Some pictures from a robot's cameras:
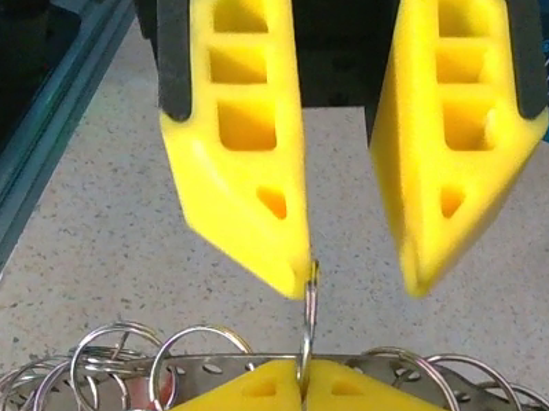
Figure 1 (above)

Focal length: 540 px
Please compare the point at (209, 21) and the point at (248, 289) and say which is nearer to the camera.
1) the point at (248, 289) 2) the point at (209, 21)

2)

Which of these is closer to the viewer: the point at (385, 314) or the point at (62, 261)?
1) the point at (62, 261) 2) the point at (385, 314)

1)

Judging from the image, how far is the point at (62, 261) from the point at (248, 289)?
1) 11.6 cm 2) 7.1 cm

1)

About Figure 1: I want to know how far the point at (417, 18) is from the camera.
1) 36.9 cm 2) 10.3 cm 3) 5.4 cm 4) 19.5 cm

2)

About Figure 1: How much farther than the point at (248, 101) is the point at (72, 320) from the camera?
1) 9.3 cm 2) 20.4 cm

2)

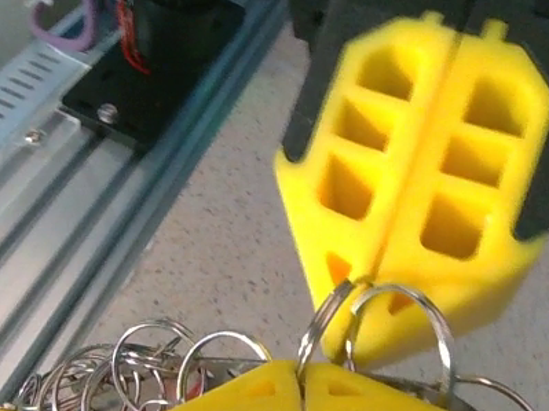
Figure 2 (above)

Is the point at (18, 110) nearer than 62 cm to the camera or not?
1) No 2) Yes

2)

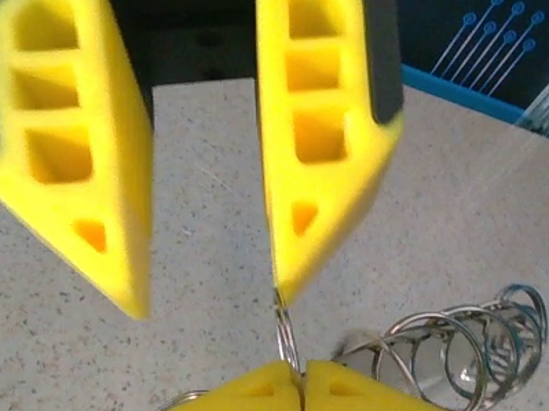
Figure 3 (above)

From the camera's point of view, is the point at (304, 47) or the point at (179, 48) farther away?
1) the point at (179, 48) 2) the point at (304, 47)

1)

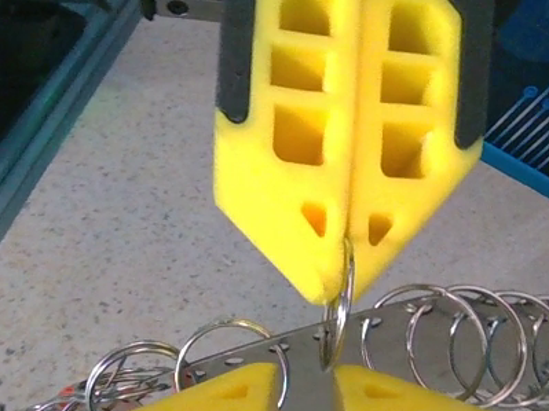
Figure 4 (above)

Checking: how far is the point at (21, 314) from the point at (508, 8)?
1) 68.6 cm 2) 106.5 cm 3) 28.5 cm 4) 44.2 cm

3)

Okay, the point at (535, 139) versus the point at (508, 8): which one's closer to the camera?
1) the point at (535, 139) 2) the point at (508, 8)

2)

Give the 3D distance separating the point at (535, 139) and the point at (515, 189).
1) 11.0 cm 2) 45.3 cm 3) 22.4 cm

1)

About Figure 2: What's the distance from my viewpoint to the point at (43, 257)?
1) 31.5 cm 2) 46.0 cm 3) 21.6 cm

1)

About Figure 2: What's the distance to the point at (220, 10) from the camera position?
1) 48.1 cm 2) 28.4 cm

1)

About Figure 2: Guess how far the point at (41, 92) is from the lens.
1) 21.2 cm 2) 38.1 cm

2)

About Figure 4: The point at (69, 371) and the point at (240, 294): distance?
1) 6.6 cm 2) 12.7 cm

2)

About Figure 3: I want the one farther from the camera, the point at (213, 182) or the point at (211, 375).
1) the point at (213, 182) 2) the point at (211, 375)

1)

